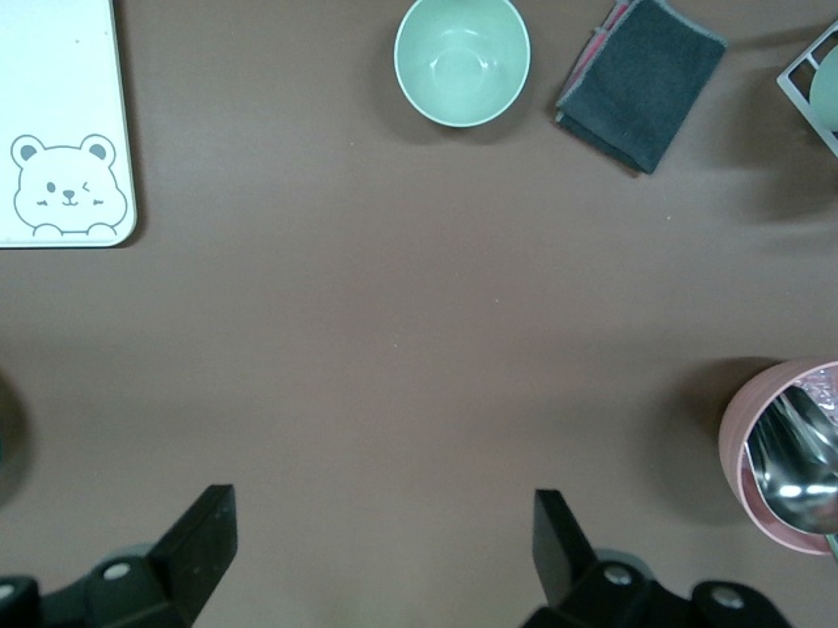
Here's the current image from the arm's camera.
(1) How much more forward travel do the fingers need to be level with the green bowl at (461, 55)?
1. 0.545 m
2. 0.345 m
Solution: 2
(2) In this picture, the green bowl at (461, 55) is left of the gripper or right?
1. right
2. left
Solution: 1
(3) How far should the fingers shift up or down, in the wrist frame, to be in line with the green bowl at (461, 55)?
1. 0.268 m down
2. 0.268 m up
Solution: 2
